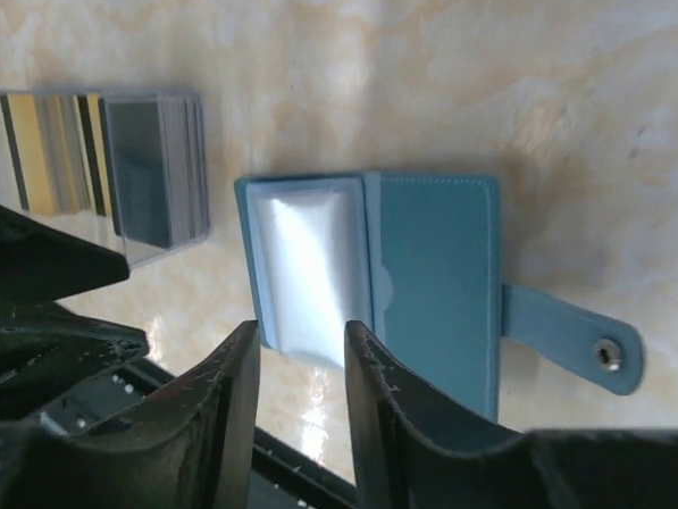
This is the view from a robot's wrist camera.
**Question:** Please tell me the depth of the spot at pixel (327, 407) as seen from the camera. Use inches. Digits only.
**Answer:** 11.6

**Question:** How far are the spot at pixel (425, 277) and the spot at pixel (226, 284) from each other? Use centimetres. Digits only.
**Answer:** 15.0

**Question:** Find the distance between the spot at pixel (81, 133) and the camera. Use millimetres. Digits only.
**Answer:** 339

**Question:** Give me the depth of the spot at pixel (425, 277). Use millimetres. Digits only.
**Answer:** 209

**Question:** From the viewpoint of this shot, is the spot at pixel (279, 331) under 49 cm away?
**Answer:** Yes

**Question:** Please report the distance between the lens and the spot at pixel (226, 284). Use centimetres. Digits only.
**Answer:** 31.2

